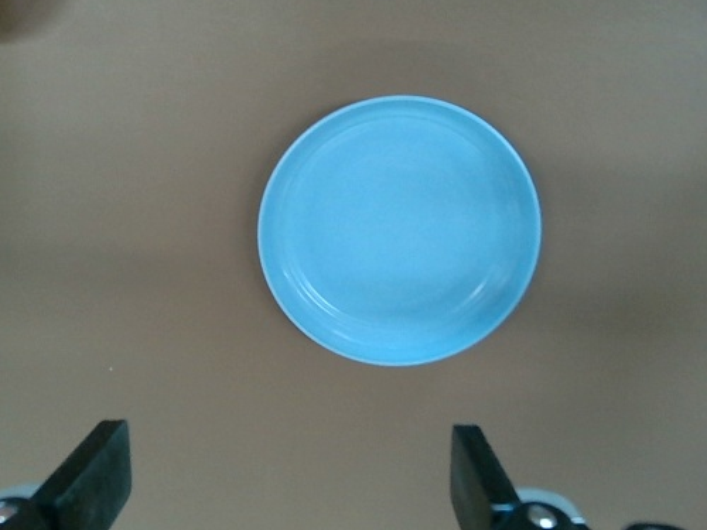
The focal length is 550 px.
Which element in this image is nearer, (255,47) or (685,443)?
(255,47)

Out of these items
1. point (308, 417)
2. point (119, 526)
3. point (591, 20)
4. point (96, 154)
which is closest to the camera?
point (591, 20)

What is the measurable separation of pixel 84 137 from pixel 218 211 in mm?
111

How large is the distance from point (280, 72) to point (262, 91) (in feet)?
0.060

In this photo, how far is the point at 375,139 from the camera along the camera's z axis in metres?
0.381

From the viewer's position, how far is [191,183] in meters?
0.399

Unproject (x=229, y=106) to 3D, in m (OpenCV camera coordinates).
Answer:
(-0.088, -0.113, 0.380)

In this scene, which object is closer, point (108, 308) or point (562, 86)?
point (562, 86)

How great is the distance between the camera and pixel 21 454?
1.579 ft

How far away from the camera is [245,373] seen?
451 millimetres

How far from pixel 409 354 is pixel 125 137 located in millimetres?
267

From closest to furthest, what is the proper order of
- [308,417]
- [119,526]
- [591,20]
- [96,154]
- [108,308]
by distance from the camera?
[591,20] < [96,154] < [108,308] < [308,417] < [119,526]

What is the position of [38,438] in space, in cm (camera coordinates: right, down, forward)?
(-27.7, 15.3, 47.6)

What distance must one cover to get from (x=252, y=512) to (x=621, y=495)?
1.058 ft

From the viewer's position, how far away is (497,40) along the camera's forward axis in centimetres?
36.5

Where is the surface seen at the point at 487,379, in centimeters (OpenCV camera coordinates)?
(10.7, 9.2, 45.0)

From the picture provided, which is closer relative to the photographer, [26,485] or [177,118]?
[177,118]

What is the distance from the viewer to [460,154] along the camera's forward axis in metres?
0.385

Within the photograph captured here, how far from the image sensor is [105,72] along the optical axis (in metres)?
0.373

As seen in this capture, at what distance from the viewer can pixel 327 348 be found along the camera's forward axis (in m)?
0.419

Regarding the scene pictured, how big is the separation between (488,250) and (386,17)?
7.10 inches

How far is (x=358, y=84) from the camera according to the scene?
14.75 inches

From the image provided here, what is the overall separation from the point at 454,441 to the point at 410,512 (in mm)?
391
